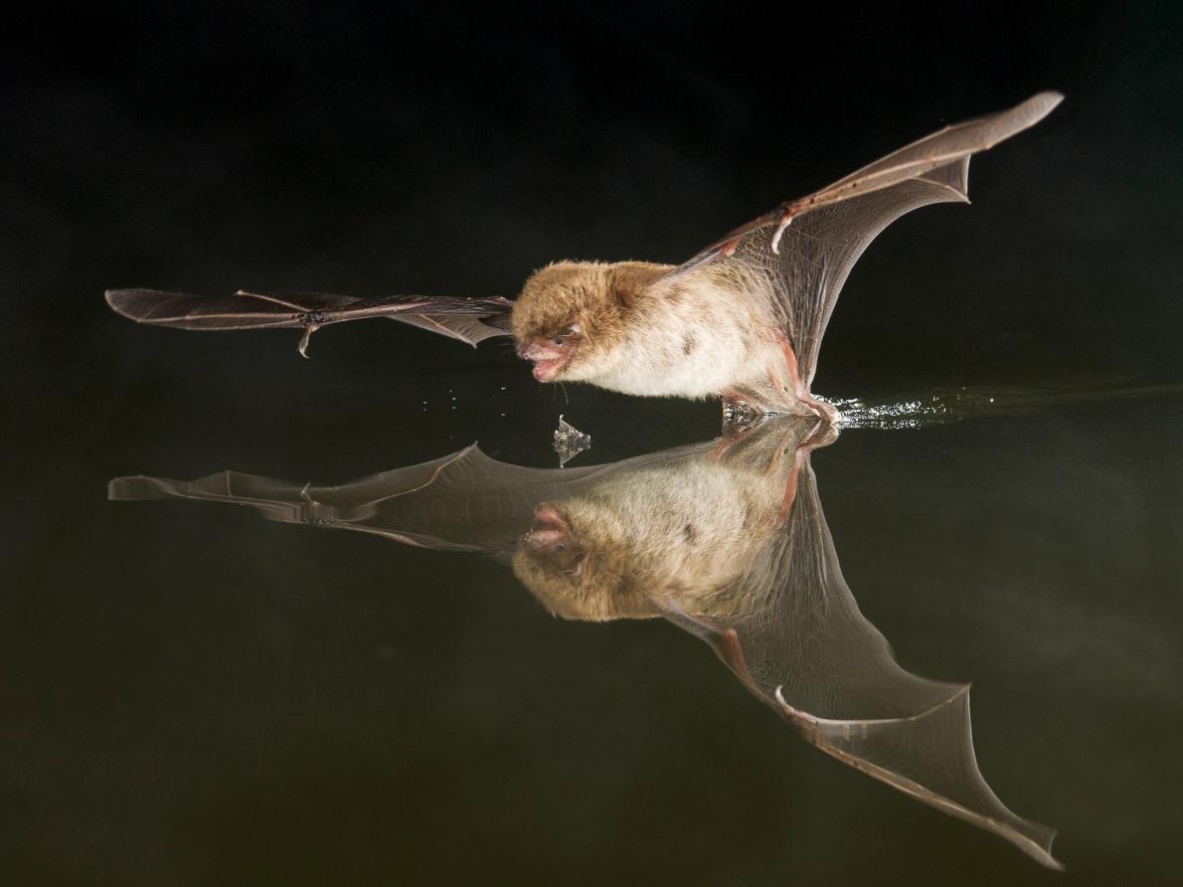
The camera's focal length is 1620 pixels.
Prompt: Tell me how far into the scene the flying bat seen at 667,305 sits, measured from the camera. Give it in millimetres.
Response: 310

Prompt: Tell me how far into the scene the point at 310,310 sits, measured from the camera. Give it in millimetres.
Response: 307

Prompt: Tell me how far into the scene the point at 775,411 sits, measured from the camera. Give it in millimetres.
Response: 345

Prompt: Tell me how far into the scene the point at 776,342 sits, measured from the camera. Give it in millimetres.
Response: 328

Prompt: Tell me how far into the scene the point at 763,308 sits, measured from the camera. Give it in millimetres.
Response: 324

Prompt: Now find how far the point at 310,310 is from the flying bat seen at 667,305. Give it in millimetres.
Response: 68

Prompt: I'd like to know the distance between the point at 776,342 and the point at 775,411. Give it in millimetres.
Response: 22

